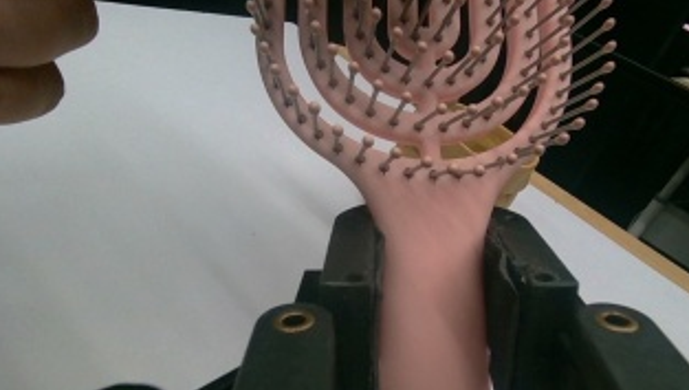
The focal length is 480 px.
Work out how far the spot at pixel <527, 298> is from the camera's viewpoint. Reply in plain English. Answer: The spot at pixel <527, 298> has a depth from the camera of 69 mm.
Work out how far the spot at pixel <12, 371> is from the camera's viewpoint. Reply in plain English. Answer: The spot at pixel <12, 371> has a depth from the camera of 163 mm.
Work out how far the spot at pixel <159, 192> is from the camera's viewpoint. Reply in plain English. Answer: The spot at pixel <159, 192> has a depth from the camera of 263 mm.
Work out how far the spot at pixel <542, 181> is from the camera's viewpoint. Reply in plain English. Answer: The spot at pixel <542, 181> has a depth from the camera of 504 mm.
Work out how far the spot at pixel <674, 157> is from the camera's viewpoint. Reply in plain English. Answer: The spot at pixel <674, 157> has a depth from the camera of 1395 mm.
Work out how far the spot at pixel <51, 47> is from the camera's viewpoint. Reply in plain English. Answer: The spot at pixel <51, 47> has a depth from the camera of 132 mm.
